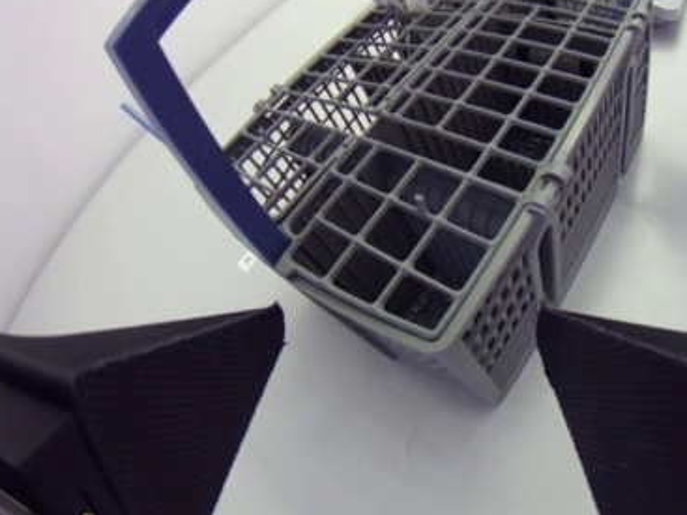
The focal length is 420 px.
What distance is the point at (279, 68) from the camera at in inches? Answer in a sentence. From the viewpoint of this photo, the point at (279, 68) is 18.7 in away.
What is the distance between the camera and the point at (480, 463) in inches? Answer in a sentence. In camera coordinates, the point at (480, 463) has a depth of 7.4 in.
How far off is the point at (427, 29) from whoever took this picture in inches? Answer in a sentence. Along the camera's viewing axis, the point at (427, 29) is 7.0 in out.
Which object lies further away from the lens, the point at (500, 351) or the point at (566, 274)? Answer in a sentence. Of the point at (500, 351) and the point at (566, 274), the more distant from the viewpoint is the point at (566, 274).
